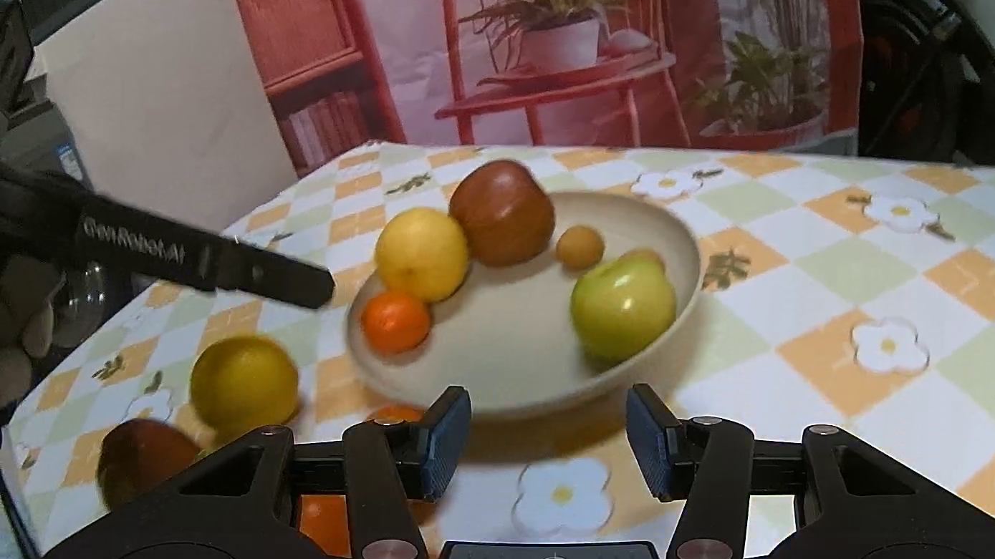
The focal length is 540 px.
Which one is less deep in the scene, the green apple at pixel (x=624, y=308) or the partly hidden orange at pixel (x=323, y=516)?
the partly hidden orange

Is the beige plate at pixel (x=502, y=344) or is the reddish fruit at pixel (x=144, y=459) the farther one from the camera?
the beige plate

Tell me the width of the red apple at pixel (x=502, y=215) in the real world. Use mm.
~53 millimeters

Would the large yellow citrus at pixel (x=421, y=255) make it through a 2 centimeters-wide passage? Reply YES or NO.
NO

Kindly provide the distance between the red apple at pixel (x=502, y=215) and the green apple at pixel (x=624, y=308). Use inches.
~4.3 inches

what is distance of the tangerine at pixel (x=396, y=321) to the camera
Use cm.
~26.8 centimeters

